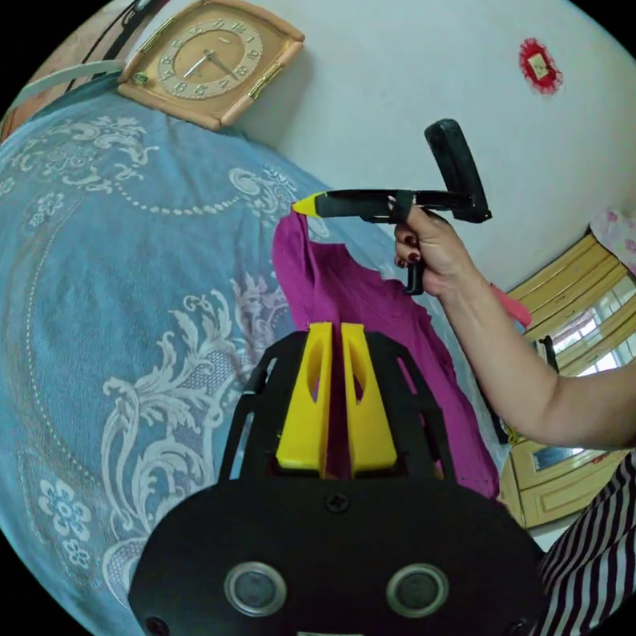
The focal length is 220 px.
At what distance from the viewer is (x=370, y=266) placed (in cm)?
68.9

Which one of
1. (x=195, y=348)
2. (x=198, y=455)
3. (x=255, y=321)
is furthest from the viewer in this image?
(x=255, y=321)

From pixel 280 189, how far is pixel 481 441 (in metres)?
0.991

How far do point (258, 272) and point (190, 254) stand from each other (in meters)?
0.109

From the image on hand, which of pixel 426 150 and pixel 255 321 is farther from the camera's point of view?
pixel 426 150

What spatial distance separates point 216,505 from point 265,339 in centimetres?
25.3

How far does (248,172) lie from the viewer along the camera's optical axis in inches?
20.11

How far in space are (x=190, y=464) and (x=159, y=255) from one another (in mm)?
242

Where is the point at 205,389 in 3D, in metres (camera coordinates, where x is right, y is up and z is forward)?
(-0.114, -0.069, 0.203)

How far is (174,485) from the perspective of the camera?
13.2 cm

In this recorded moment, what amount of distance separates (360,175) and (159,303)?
3.140 ft

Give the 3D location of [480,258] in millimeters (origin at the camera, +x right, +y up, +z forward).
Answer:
(1185, 465, 1361)

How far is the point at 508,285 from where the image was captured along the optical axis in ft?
5.575

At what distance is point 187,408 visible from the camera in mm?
180

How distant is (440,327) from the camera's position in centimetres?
88.4

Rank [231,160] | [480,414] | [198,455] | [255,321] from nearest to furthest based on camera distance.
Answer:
[198,455]
[255,321]
[231,160]
[480,414]

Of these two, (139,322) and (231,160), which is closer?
(139,322)

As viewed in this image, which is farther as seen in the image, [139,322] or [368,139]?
[368,139]

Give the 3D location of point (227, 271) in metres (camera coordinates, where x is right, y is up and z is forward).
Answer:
(-0.130, 0.067, 0.307)

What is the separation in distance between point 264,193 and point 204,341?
432 mm

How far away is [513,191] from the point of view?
2.917ft

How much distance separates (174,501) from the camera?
0.406ft

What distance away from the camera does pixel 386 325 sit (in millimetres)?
527
